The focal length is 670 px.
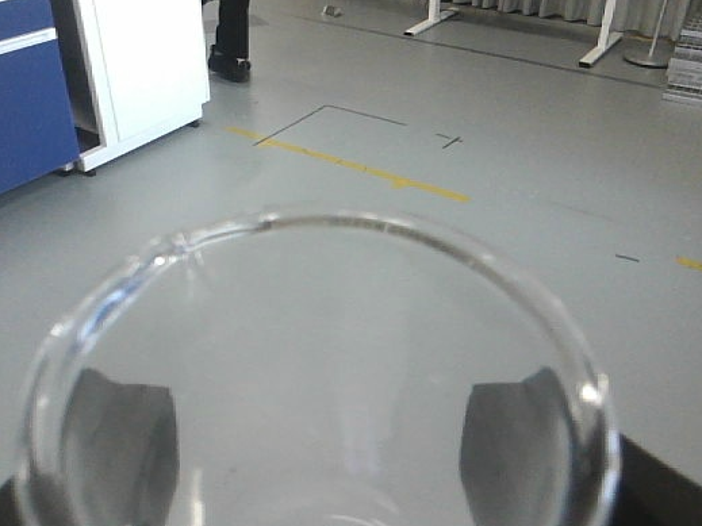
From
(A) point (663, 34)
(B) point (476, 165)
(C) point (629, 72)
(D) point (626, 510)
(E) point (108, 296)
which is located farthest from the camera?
(A) point (663, 34)

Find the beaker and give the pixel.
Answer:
(310,398)

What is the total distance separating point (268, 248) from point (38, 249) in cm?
215.5

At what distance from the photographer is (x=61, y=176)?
8.113ft

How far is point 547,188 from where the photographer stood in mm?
2475

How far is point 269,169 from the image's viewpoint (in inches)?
100.33

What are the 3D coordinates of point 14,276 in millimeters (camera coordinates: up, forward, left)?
(-40, 1937, 988)

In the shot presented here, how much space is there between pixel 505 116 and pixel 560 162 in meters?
0.474

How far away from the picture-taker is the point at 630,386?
1.658 metres

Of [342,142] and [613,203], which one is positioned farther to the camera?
[342,142]

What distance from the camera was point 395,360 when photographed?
0.132 meters

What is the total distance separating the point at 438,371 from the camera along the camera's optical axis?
0.124 meters

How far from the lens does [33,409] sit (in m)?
0.098

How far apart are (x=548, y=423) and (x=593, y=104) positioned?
3343 mm

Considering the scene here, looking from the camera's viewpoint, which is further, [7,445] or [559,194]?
[559,194]

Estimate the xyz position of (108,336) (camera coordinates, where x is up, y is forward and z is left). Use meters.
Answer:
(-0.012, 0.107, 0.039)

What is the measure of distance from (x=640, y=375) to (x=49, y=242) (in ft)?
5.724

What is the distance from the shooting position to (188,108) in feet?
9.133
